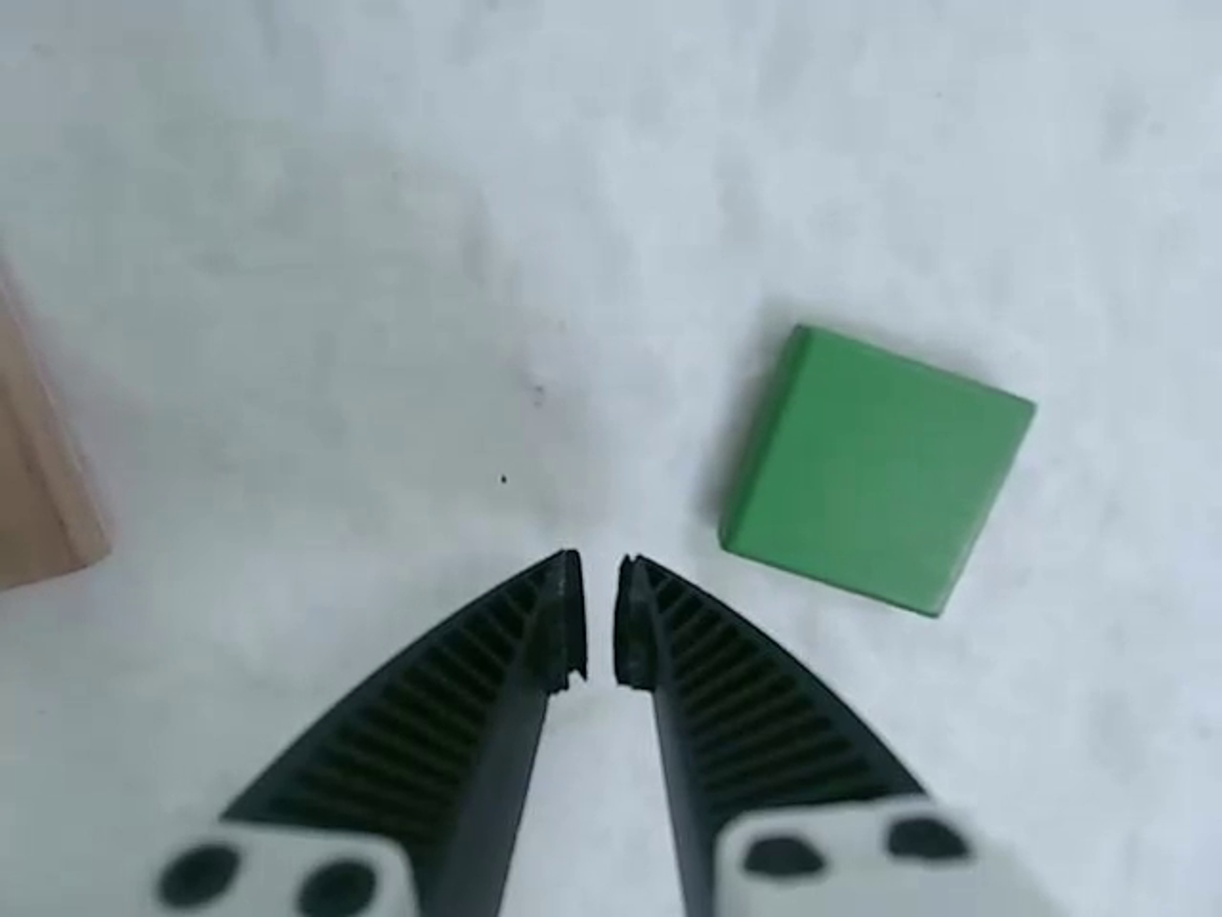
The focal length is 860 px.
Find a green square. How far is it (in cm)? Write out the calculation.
Position in the image: (875, 463)
Edges: (750, 431), (988, 513)
Size in pixels = √((988 - 750)² + (513 - 431)²) = 252 px
True size ≈ 3.7 cm
Depth = focal length × true size / size in pixels = 860 × 3.7 / 252 = 12.6 cm
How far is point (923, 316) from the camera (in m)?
0.128
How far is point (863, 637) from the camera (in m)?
0.141
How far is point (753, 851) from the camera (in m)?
0.074
